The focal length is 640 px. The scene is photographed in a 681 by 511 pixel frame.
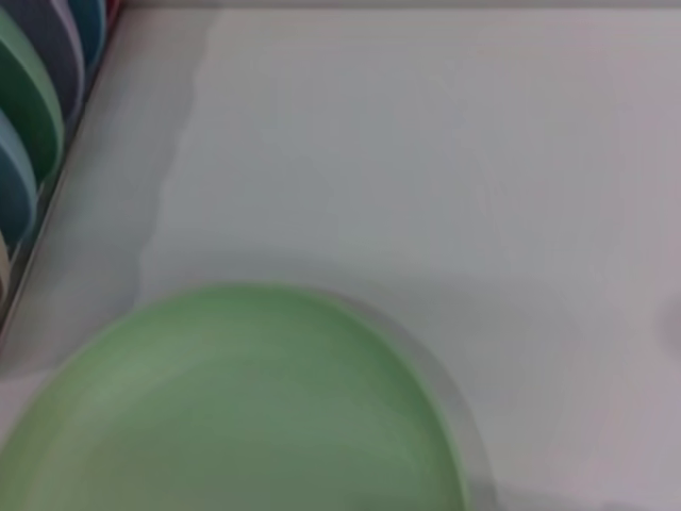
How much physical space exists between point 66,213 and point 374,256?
17.3 cm

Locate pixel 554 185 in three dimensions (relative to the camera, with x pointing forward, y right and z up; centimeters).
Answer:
(28.8, 9.2, 3.2)

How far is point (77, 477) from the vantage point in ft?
0.94

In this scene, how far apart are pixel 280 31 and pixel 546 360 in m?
0.23

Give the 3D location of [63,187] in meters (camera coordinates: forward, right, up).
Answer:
(0.357, -0.156, 0.038)

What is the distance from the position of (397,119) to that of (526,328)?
0.12 meters

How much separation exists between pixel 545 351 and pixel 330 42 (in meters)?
0.20

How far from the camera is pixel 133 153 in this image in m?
0.35

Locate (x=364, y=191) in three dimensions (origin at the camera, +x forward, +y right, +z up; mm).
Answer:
(311, 8, 32)

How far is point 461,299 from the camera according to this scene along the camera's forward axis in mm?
278

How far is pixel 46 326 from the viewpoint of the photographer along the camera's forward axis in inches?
12.84

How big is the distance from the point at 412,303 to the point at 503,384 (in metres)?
0.05

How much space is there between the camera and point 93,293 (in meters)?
0.33

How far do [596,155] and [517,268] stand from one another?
64 millimetres

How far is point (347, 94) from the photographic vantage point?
0.34 metres

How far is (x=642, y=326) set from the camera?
25.9 cm

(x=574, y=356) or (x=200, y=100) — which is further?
(x=200, y=100)

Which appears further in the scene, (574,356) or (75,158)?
(75,158)

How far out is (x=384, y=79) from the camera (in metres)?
0.34

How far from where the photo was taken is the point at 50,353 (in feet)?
1.05
